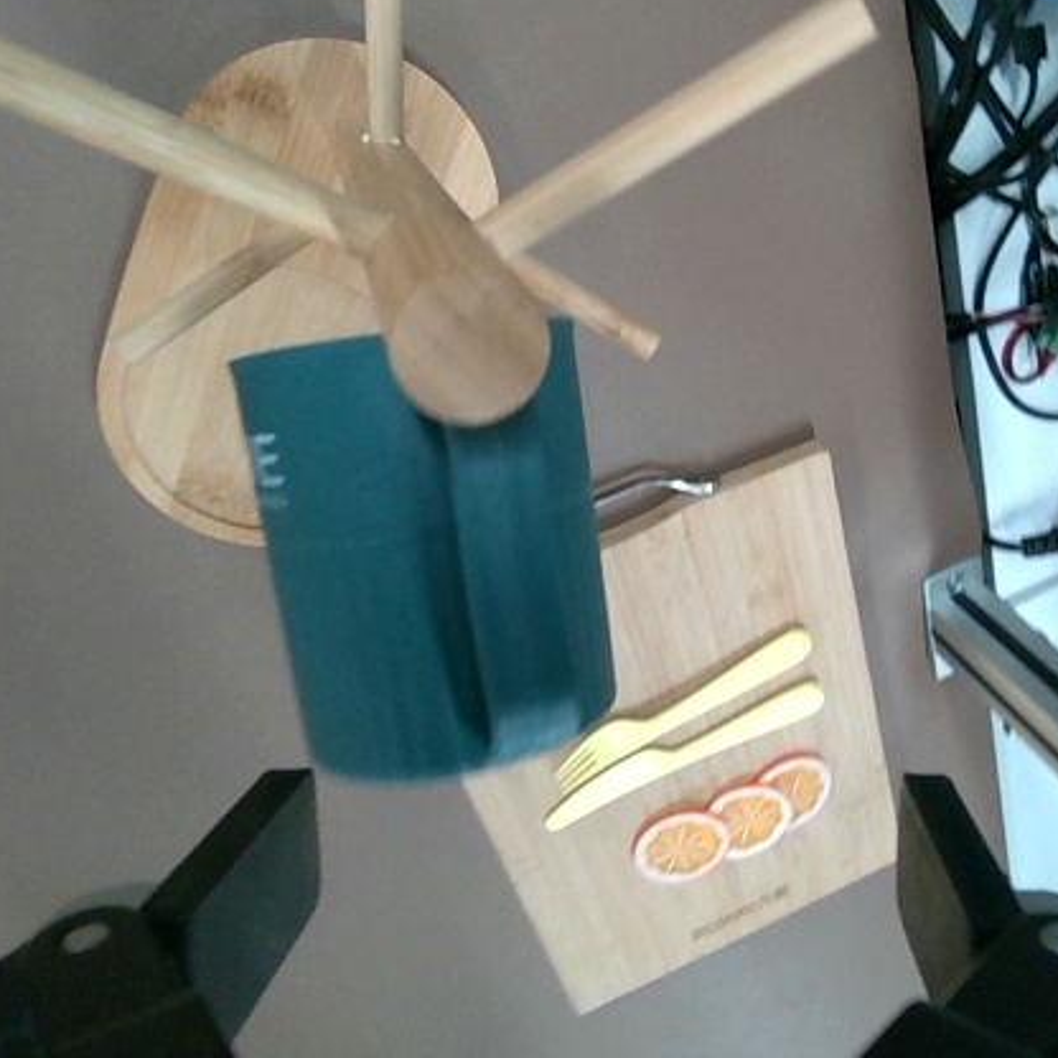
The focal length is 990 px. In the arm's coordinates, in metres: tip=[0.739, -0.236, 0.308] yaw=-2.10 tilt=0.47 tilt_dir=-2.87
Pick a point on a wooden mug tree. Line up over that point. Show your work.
Wooden mug tree: pixel (398, 242)
Spot straight below the gripper: (565, 732)
Error right in the image ≈ -0.018 m
Error up in the image ≈ 0.089 m
Image right, in the arm's axes = (cos(yaw), sin(yaw)) = (cos(-2.10), sin(-2.10)) = (-0.505, -0.863)
Image up, in the arm's axes = (-sin(yaw), cos(yaw)) = (0.863, -0.505)
Move = error right × image right + error up × image up = -0.018 × (-0.505, -0.863) + 0.089 × (0.863, -0.505) = (0.086, -0.029) m
New position = tip + move = (0.739, -0.236) + (0.086, -0.029) = (0.825, -0.265) m
Distance to move = √(0.086² + (-0.029)²) = 0.091 m
Lined up before moving (within 0.02 m)? 0.091 ≥ 0.02, so no
